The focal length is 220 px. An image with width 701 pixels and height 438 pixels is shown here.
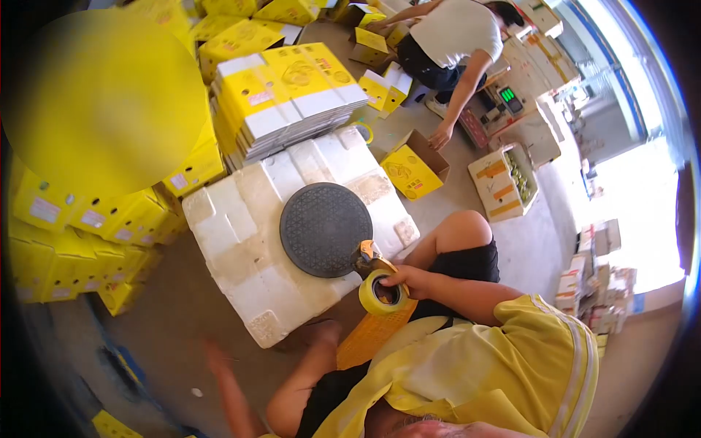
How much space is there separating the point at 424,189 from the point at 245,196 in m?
0.747

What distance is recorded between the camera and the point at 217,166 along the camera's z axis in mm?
466

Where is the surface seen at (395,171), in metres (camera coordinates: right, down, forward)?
(0.200, -0.201, 0.966)

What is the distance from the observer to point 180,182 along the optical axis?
1.308 ft

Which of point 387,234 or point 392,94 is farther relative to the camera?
point 392,94

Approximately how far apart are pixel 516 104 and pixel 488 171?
2.101 ft

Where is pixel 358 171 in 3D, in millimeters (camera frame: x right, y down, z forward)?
(22, -136, 655)

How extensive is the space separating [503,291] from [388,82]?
93.3cm

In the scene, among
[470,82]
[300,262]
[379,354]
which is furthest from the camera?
[470,82]

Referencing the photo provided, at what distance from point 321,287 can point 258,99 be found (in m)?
0.498

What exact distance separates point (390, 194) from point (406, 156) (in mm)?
278

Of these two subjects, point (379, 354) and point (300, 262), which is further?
point (300, 262)

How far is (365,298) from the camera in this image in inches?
17.94

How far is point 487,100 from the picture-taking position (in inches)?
61.28

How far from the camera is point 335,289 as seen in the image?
556 millimetres

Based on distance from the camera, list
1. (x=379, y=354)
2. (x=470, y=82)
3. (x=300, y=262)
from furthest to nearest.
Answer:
(x=470, y=82) > (x=300, y=262) > (x=379, y=354)

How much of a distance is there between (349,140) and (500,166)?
0.966 metres

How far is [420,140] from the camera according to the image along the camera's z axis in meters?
0.916

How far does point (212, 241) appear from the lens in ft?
1.514

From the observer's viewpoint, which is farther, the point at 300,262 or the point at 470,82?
the point at 470,82

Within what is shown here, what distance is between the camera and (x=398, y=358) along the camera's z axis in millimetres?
356

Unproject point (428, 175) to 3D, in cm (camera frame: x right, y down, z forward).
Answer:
(32.7, -17.5, 89.2)

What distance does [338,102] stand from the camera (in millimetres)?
559
